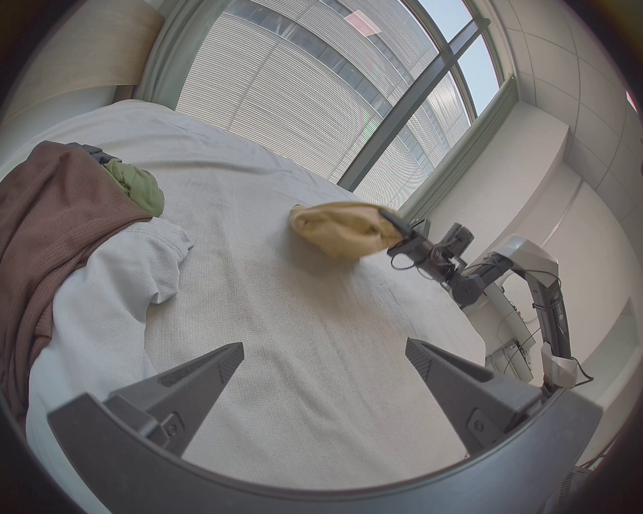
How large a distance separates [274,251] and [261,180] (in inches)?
11.50

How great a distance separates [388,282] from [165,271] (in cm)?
48.5

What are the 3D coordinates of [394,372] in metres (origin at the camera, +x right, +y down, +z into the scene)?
(0.123, 0.191, 0.244)

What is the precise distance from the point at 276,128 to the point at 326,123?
1.162 feet

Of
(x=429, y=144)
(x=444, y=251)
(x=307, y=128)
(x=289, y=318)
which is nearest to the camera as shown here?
(x=289, y=318)

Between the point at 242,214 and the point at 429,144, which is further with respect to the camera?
the point at 429,144

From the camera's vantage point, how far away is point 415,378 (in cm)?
25.6

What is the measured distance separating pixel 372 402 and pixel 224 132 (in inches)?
43.92

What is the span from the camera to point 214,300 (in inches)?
6.85

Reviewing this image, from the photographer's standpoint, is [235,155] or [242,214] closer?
[242,214]

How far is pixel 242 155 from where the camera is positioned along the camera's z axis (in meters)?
0.553

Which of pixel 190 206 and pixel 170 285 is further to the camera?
pixel 190 206

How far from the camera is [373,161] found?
128.2 centimetres

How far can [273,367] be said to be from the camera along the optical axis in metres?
0.160

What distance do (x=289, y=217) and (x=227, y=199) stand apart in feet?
0.477

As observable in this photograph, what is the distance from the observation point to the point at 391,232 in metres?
0.308

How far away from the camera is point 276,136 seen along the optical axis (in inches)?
38.19

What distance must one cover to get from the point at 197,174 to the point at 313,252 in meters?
0.310

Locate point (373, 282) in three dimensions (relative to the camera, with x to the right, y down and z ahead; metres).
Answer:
(0.130, 0.061, 0.421)

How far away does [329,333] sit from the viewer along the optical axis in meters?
0.236

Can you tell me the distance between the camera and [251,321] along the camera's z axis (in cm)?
18.5

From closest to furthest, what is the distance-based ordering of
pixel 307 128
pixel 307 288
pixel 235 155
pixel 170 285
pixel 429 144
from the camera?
1. pixel 170 285
2. pixel 307 288
3. pixel 235 155
4. pixel 307 128
5. pixel 429 144

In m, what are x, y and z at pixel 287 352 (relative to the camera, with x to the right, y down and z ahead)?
(-0.038, 0.107, 0.181)
